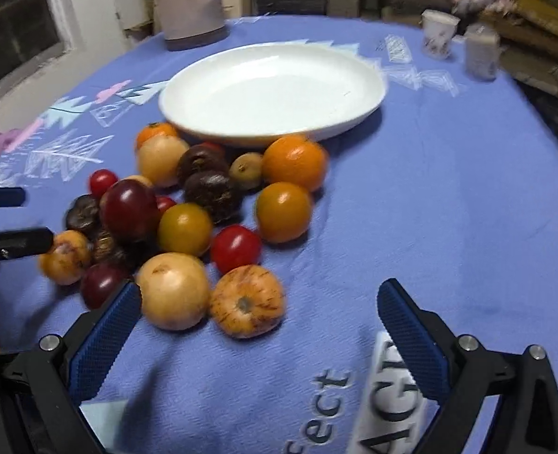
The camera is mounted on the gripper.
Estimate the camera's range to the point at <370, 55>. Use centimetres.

41.3 cm

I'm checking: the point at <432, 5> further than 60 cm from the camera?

Yes

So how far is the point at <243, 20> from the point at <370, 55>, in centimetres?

42.3 cm

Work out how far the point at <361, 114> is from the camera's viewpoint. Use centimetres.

22.7 cm

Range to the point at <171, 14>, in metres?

0.464 m

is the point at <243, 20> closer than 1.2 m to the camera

Yes

